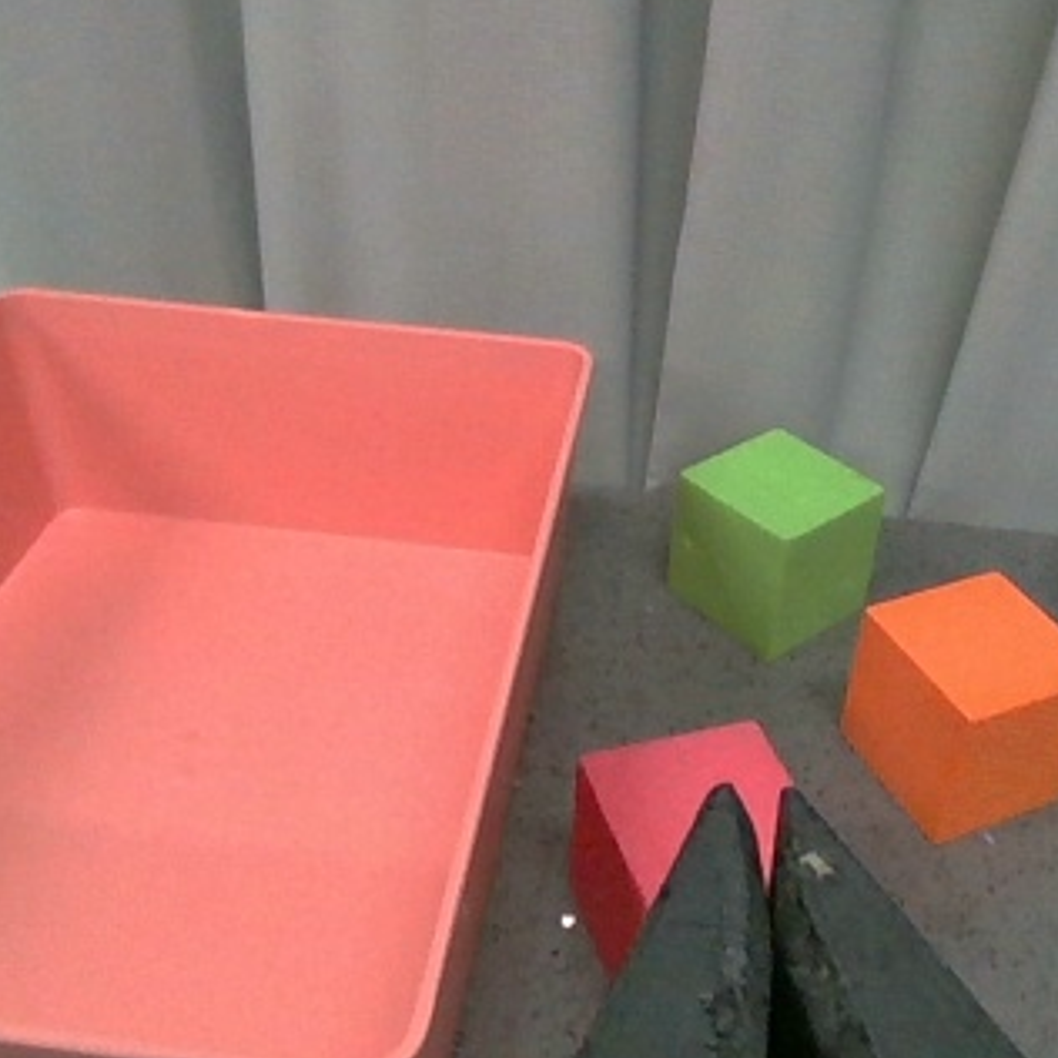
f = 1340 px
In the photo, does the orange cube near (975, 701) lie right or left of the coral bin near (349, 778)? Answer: right
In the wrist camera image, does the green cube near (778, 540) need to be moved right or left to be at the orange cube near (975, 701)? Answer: right
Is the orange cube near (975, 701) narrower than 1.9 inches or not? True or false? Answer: false
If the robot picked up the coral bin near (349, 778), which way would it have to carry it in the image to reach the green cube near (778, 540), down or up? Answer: up
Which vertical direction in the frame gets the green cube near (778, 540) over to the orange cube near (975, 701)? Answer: down
